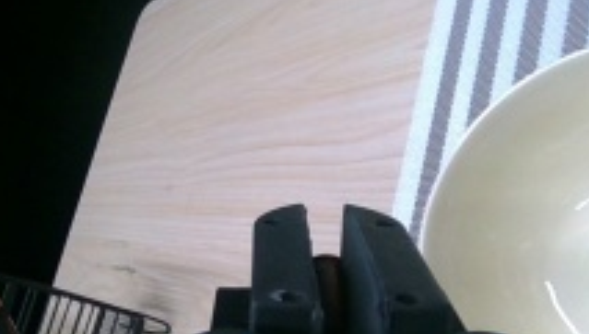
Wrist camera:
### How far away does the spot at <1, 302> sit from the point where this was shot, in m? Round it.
0.38 metres from the camera.

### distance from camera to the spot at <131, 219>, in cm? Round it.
That's 59 centimetres.

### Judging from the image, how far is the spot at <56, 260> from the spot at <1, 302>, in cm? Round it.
Somewhere around 92 centimetres.

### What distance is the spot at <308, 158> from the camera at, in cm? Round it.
It's 41 centimetres away.

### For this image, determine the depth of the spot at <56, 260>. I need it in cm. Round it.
Roughly 124 centimetres from the viewpoint.

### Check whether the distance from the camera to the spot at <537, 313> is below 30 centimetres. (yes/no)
Yes

